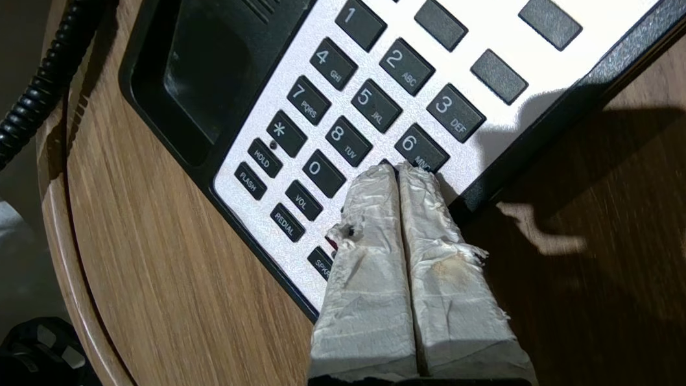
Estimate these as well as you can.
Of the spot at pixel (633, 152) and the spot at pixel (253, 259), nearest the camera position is the spot at pixel (633, 152).
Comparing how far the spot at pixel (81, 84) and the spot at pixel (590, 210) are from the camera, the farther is the spot at pixel (81, 84).
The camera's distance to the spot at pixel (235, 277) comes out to 20.8 cm.
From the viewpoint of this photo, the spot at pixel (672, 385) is 13.5 cm away.
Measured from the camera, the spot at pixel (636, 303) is 13.6 cm away.
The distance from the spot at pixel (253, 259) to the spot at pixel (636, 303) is 15.7 cm.
